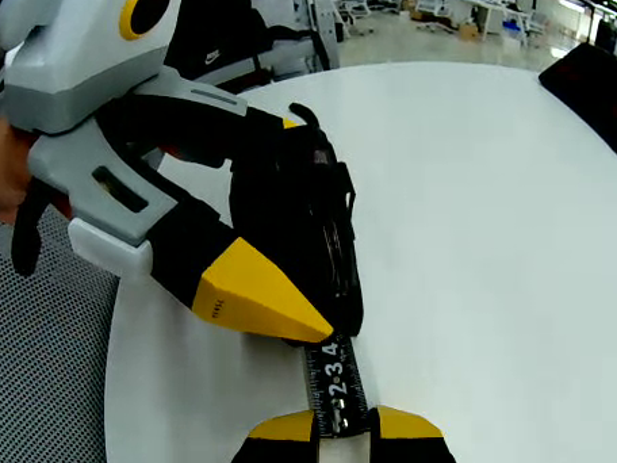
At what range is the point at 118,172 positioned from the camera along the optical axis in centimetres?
9.2

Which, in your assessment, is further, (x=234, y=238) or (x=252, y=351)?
(x=252, y=351)

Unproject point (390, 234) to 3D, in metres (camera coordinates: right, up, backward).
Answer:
(0.052, -0.002, -0.178)

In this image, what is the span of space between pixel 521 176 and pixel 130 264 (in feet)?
0.868

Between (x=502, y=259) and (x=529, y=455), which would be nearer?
(x=529, y=455)

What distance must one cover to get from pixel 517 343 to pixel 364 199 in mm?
139

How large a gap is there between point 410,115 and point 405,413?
0.267 meters

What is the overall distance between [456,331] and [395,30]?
3.909 meters

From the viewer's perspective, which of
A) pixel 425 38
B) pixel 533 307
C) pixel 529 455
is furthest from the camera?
pixel 425 38

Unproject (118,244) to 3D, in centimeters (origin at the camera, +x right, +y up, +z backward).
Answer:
(-6.5, -0.2, -8.3)

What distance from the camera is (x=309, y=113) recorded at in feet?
1.019

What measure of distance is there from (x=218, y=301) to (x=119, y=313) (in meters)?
0.162

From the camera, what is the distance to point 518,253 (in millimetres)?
148

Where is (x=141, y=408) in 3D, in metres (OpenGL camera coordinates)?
(-0.114, -0.107, -0.136)

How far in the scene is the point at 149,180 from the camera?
3.92 inches

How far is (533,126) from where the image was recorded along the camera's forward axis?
231 mm

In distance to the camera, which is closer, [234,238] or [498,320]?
[234,238]

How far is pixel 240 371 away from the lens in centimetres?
14.3

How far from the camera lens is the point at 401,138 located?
239 millimetres

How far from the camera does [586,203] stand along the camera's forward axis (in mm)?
157

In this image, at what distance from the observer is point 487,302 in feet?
0.443

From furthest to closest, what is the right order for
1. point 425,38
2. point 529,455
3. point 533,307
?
point 425,38 > point 533,307 > point 529,455

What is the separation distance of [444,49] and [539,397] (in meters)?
3.231
